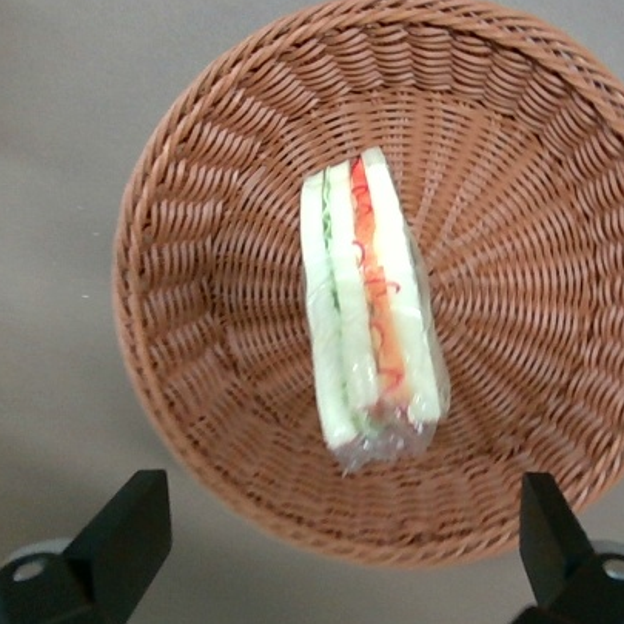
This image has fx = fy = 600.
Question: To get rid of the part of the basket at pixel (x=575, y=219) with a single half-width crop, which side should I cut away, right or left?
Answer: right

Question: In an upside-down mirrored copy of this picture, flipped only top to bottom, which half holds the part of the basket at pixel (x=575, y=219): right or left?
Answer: right

